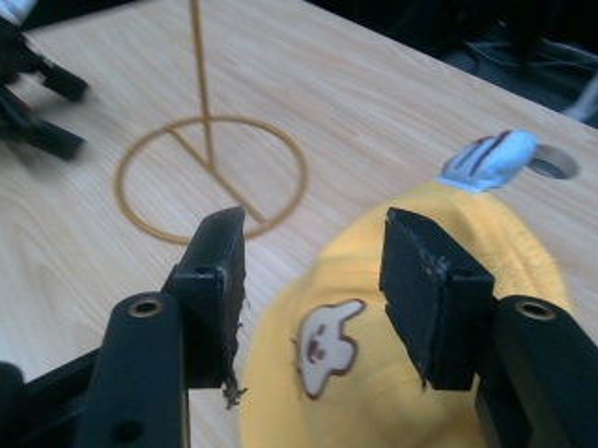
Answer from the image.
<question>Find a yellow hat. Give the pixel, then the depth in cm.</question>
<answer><365, 372>, 14.4 cm</answer>
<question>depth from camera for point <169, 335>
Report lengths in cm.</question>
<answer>6.0</answer>
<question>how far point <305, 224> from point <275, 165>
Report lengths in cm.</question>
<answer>7.3</answer>
